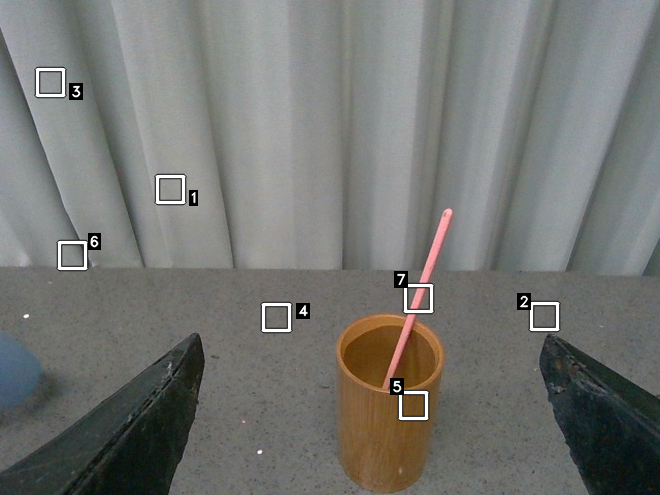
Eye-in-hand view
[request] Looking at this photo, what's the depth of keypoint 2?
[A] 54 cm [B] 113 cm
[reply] [A] 54 cm
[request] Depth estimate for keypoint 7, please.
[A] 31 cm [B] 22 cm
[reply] [A] 31 cm
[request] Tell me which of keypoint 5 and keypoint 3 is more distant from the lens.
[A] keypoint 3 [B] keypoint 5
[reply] [A] keypoint 3
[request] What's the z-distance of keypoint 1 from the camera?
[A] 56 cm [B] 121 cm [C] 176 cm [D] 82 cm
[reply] [A] 56 cm
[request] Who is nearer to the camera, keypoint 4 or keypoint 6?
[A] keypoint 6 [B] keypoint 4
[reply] [B] keypoint 4
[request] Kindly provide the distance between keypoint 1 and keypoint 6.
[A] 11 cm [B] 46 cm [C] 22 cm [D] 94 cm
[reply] [C] 22 cm
